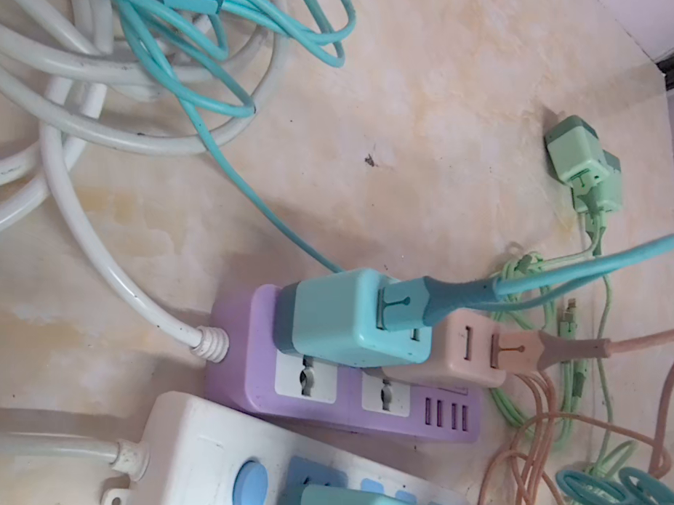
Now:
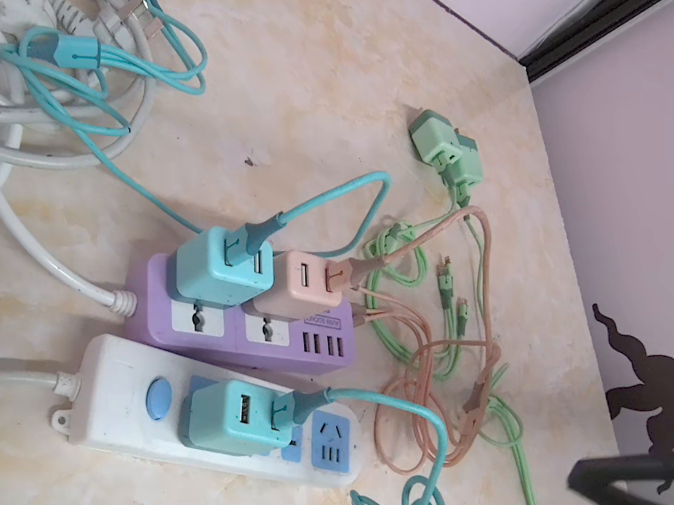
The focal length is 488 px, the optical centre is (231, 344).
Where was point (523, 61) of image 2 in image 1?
[662, 65]
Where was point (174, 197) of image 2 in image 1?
[280, 199]
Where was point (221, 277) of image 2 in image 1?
[367, 344]
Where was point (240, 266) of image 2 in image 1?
[398, 332]
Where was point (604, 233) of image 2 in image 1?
out of view
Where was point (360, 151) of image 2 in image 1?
[491, 158]
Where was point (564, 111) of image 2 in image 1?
out of view
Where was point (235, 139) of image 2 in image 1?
[358, 129]
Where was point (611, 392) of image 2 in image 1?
out of view
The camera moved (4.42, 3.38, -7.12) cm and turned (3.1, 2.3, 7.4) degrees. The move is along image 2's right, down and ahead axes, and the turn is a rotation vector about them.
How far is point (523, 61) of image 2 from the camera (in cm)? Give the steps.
In image 1: (662, 65)
Lens distortion: small, but non-square pixels can throw off triangulation
Estimated depth ≈ 79.4 cm
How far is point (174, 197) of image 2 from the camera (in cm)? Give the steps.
In image 1: (280, 199)
Lens distortion: small, but non-square pixels can throw off triangulation
Estimated depth ≈ 32.1 cm
